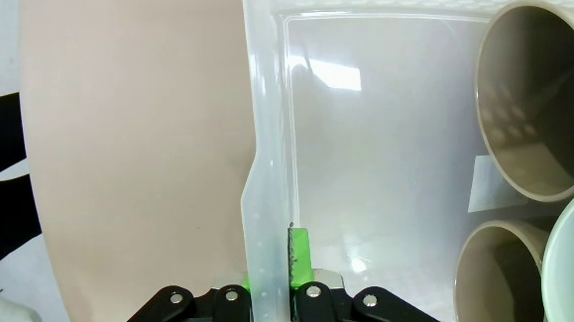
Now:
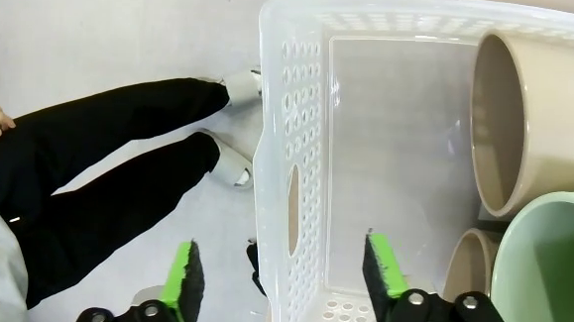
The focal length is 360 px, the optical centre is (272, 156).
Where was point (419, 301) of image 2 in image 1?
on the gripper
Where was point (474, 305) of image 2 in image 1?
on the gripper
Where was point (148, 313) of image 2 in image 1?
on the gripper
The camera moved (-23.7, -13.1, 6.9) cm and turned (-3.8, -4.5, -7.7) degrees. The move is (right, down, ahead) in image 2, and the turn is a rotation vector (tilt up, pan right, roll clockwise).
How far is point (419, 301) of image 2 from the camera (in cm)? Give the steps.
In image 1: it moves with the camera, so can't triangulate
Estimated depth ≈ 9.7 cm
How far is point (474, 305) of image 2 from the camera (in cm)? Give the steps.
In image 1: it moves with the camera, so can't triangulate
Estimated depth ≈ 9.2 cm
